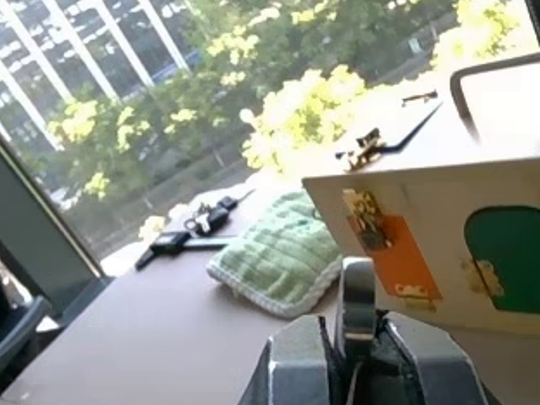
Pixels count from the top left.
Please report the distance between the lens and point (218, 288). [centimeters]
About 68.8 cm from the camera.
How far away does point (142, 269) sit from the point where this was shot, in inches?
Looks like 32.7 in.
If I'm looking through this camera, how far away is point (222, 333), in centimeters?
61.1 cm or so.
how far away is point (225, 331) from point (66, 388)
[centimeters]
Somewhere around 18.8 cm.
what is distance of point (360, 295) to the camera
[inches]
The camera is 3.4 in from point (360, 295).
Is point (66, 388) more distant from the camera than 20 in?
Yes.
